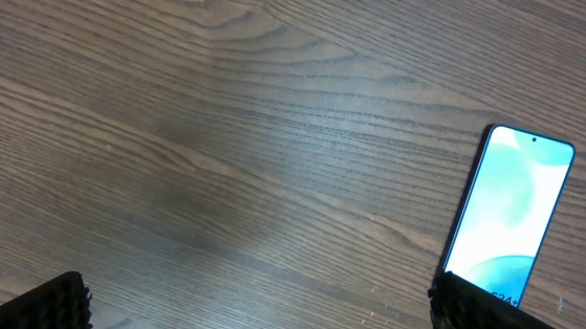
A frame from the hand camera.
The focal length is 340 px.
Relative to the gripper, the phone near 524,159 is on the right.
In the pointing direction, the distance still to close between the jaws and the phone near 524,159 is 19 centimeters.
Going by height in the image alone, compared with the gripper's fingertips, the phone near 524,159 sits higher.
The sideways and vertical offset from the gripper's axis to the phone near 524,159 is 23 centimeters to the right and 4 centimeters down.
